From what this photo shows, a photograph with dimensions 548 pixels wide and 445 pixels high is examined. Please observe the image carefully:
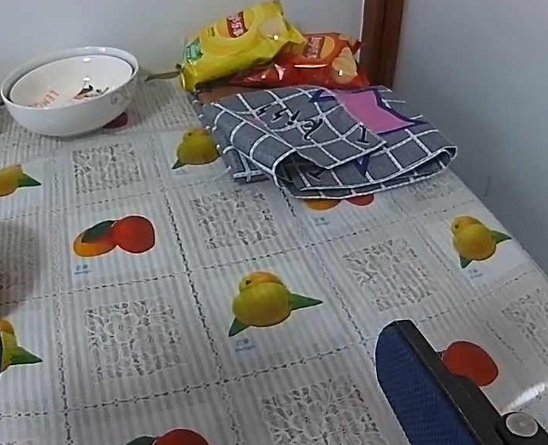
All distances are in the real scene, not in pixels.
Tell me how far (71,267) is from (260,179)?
0.745 feet

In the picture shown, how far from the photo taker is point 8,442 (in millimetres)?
285

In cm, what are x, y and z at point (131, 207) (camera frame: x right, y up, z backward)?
(-15.0, 1.5, -48.5)

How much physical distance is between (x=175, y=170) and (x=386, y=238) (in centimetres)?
25.0

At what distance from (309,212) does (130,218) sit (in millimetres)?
188

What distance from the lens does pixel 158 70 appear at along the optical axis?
2.381 feet

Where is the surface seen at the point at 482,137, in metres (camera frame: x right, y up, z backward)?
(0.321, 0.121, -0.665)

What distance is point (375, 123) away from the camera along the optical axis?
1.878ft

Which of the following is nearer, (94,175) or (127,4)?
(94,175)

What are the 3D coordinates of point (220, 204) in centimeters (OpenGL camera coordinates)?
(-5.6, 1.9, -49.9)

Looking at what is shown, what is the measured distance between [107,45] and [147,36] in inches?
2.61

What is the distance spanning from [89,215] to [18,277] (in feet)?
0.341

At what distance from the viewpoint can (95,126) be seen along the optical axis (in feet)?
1.840

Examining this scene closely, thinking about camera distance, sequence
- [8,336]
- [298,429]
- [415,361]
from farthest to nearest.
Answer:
[8,336] → [298,429] → [415,361]

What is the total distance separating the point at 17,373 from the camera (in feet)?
1.078

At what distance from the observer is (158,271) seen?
42.8 cm

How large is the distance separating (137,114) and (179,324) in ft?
1.156

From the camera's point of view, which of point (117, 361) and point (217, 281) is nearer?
point (117, 361)

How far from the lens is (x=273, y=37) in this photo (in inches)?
23.95

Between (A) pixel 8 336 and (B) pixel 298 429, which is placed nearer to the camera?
(B) pixel 298 429

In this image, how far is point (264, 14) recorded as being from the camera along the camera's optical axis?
24.63 inches

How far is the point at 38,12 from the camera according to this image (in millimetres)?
587

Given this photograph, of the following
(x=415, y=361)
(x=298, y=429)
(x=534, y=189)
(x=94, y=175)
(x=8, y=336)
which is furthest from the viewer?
(x=534, y=189)
